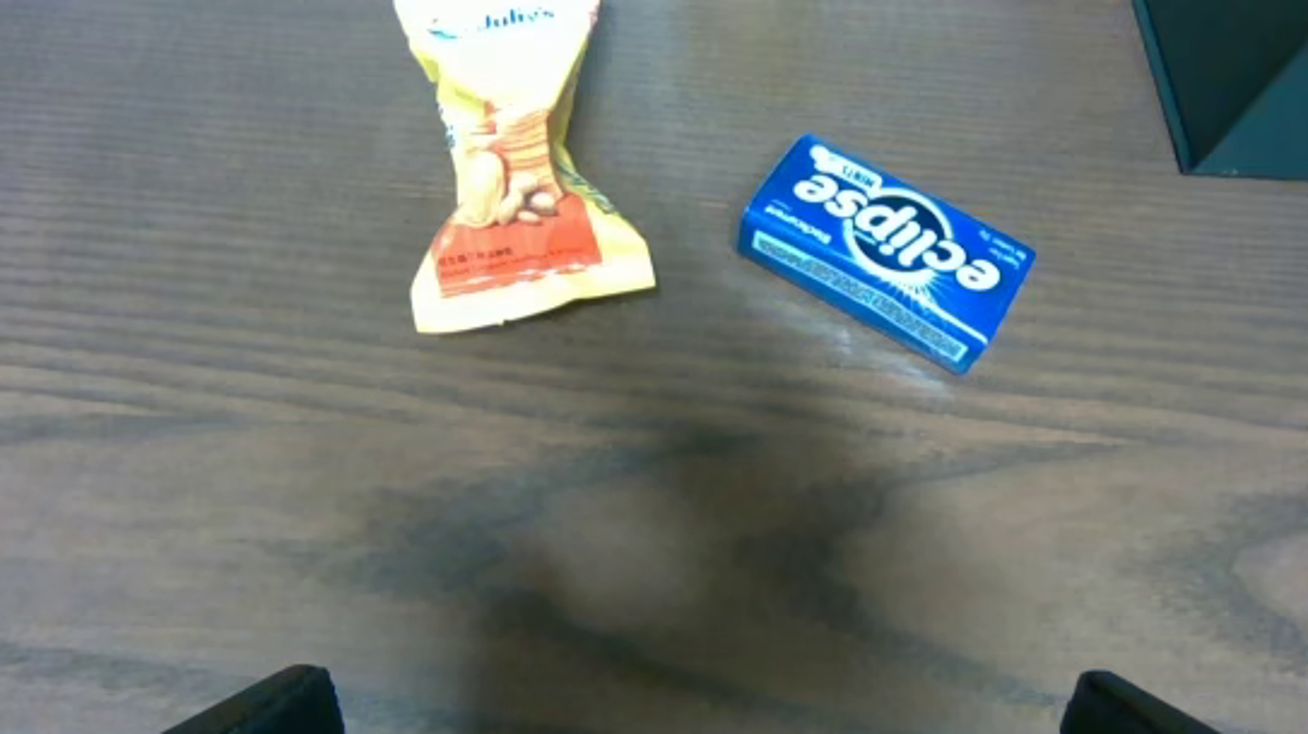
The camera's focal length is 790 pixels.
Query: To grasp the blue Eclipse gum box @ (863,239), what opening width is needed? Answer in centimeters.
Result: 3.9
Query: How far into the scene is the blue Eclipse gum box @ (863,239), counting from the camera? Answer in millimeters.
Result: 215
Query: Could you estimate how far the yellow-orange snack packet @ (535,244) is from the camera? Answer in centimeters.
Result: 21.0
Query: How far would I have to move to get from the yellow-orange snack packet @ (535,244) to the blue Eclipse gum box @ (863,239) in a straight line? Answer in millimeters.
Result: 89
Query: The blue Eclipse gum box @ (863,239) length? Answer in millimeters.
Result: 75
